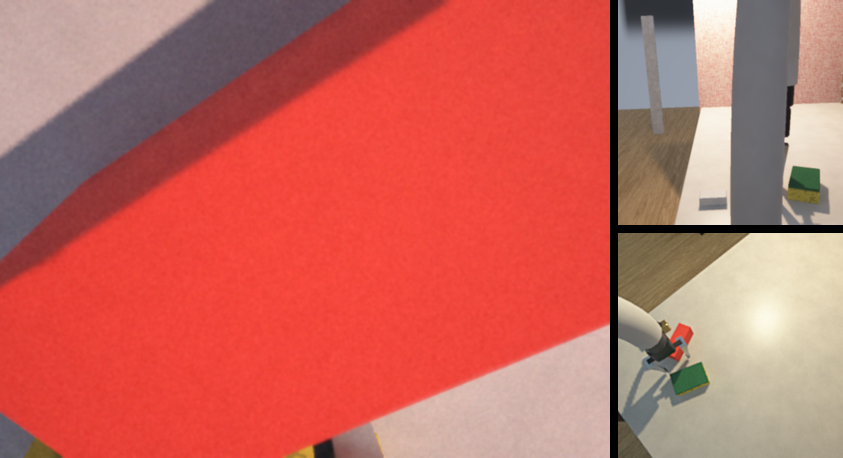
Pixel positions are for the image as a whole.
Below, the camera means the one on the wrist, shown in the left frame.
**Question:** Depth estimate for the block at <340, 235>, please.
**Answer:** 4cm

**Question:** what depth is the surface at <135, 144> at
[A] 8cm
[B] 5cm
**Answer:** A

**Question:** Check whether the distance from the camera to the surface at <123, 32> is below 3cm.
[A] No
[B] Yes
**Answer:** A

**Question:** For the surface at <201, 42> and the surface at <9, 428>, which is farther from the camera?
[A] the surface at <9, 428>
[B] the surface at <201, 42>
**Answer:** A

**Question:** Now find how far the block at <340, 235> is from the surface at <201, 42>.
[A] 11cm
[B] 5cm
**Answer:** B

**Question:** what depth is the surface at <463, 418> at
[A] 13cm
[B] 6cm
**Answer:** A

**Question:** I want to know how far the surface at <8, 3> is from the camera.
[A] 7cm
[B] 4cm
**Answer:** A

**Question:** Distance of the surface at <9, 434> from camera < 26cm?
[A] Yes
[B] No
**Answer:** A

